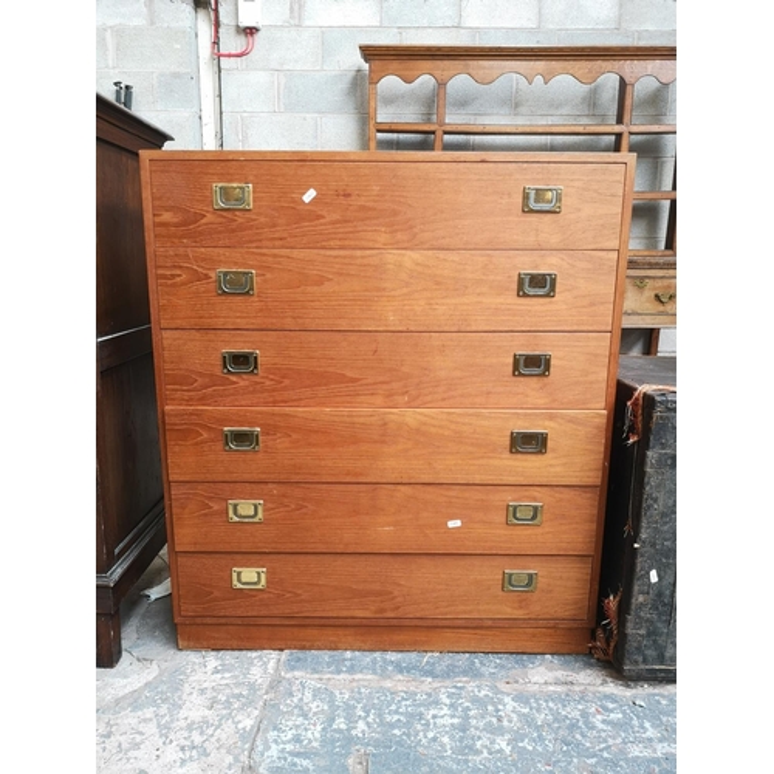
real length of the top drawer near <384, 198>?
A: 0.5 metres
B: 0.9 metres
B
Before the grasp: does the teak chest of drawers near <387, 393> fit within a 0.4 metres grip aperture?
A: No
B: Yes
A
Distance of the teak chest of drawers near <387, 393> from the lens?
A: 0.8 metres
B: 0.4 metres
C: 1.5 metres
C
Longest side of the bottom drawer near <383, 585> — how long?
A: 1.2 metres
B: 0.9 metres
B
